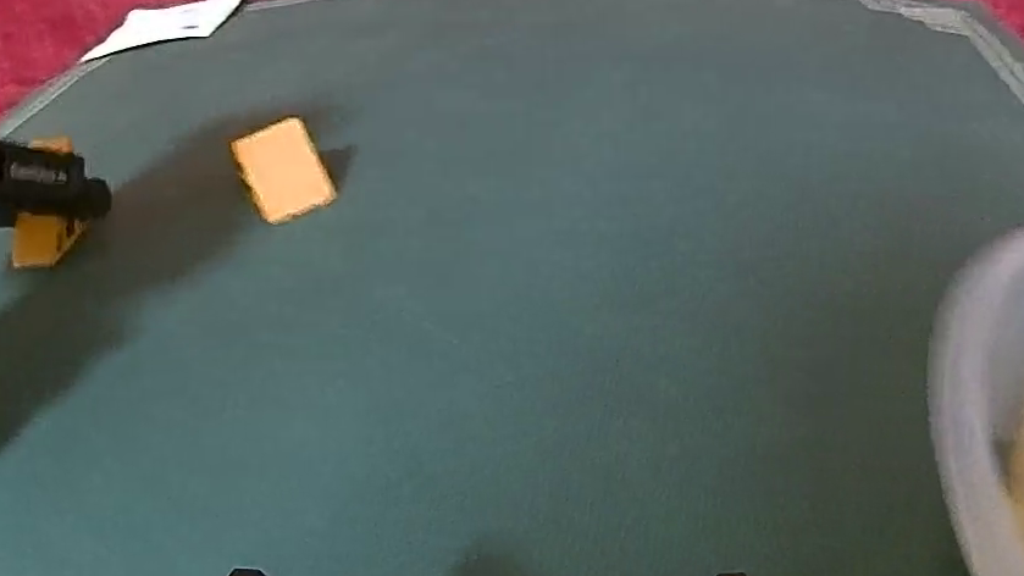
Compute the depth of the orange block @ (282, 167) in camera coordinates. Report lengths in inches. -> The camera is 11.8 inches from the orange block @ (282, 167).
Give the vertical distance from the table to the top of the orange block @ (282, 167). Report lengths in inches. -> It reaches 1.1 inches.
